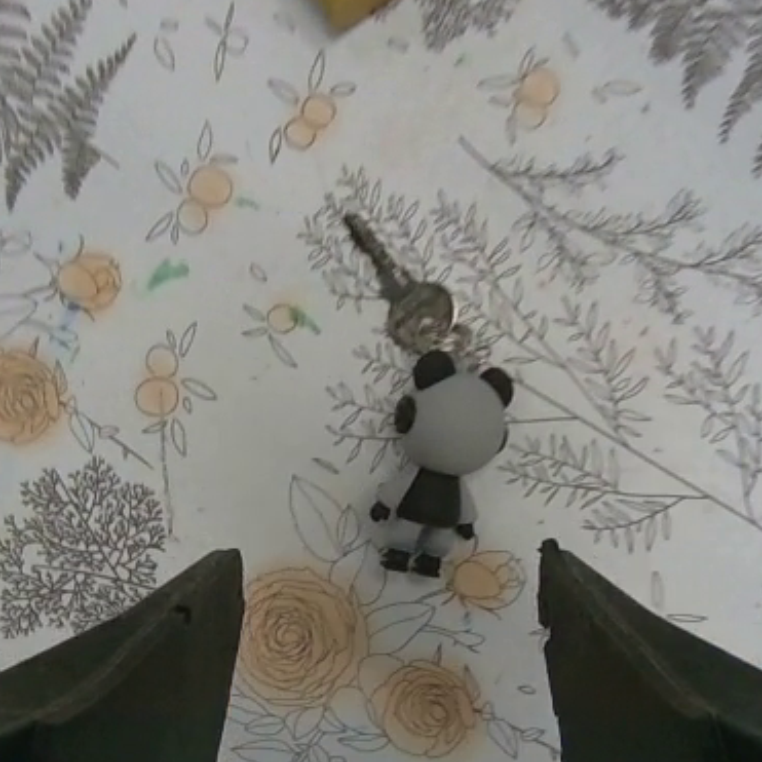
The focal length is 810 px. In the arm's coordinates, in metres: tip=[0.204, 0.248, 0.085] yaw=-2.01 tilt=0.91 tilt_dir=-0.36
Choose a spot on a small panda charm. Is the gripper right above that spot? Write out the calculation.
Small panda charm: at (452, 415)
Spot straight below the gripper: (418, 549)
Error right in the image ≈ 0.009 m
Error up in the image ≈ 0.034 m
Image right, in the arm's axes = (cos(yaw), sin(yaw)) = (cos(-2.01), sin(-2.01)) = (-0.425, -0.905)
Image up, in the arm's axes = (-sin(yaw), cos(yaw)) = (0.905, -0.425)
Move = error right × image right + error up × image up = 0.009 × (-0.425, -0.905) + 0.034 × (0.905, -0.425) = (0.027, -0.023) m
Goal = tip + move = (0.204, 0.248) + (0.027, -0.023) = (0.231, 0.225) m
Distance to move = √(0.027² + (-0.023)²) = 0.035 m
Lined up (within 0.02 m)? 0.035 ≥ 0.02, so no
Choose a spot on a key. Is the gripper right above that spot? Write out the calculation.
Key: at (422, 309)
Spot straight below the gripper: (418, 549)
Error right in the image ≈ 0.000 m
Error up in the image ≈ 0.065 m
Image right, in the arm's axes = (cos(yaw), sin(yaw)) = (cos(-2.01), sin(-2.01)) = (-0.425, -0.905)
Image up, in the arm's axes = (-sin(yaw), cos(yaw)) = (0.905, -0.425)
Move = error right × image right + error up × image up = 0.000 × (-0.425, -0.905) + 0.065 × (0.905, -0.425) = (0.059, -0.028) m
Goal = tip + move = (0.204, 0.248) + (0.059, -0.028) = (0.263, 0.220) m
Distance to move = √(0.059² + (-0.028)²) = 0.065 m
Lined up (within 0.02 m)? 0.065 ≥ 0.02, so no
